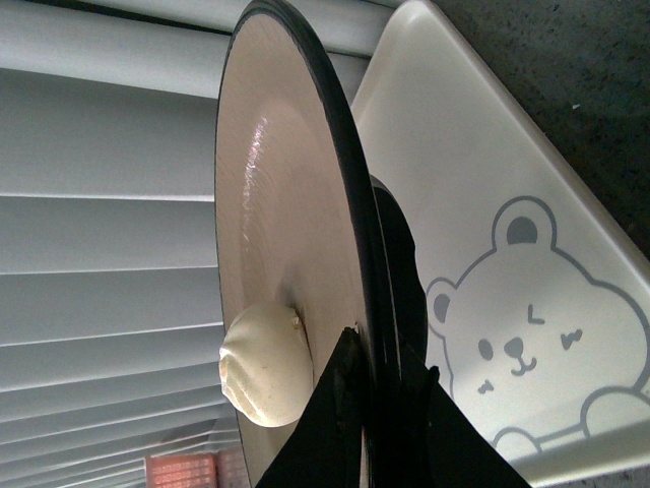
How far away does the point at (612,407) sit from the point where this was shot (cm)?

13.9

How far away does the point at (576,350) sit from the point where this was shot (cm)?

15.2

How far away does the point at (501,438) sit from the point where this was shot (cm)?

18.6

How far away does the point at (12,174) sit from the point where this was shot (cm)?

29.7

How far away does the point at (115,218) sit from the point where this was shot (cm)?

39.5

How far away does the point at (2,191) sit from the point where this was shot (cm)?

30.0

Is the gap between the camera and the point at (317,266) smaller than 10 centimetres?

Nope

